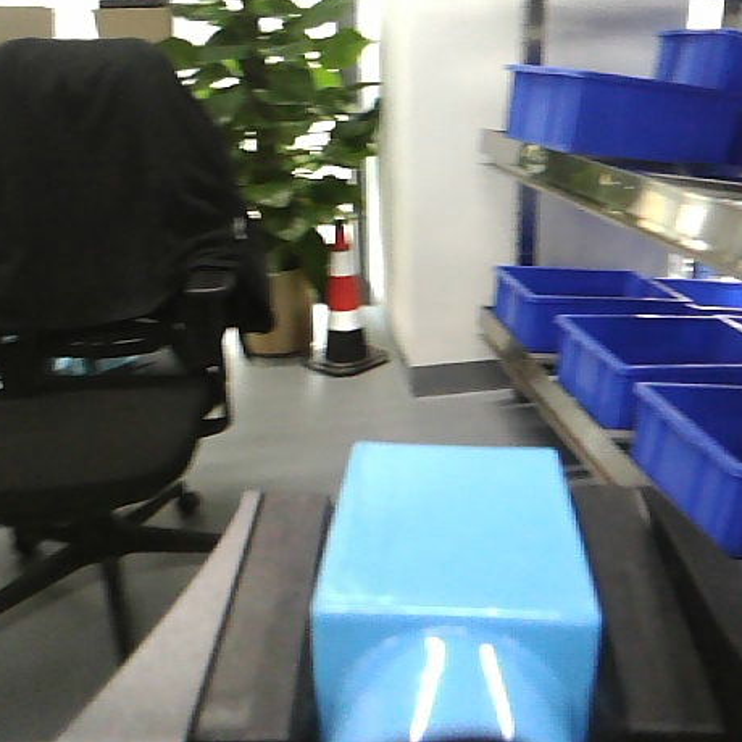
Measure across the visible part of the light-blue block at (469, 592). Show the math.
True span ≈ 2.9 cm
Edge pixels: (315, 592), (594, 592)
Span in pixels = 594 - 315 = 279 px
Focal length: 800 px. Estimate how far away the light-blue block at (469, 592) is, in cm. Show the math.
Distance = focal length · true span / span in pixels = 800 · 2.9 / 279 = 8.3 cm
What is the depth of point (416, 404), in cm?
249.1
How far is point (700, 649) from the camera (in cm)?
8.2
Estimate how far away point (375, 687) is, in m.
0.075
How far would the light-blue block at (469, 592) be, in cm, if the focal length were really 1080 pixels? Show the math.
Distance = focal length · true span / span in pixels = 1080 · 2.9 / 279 = 11.2 cm
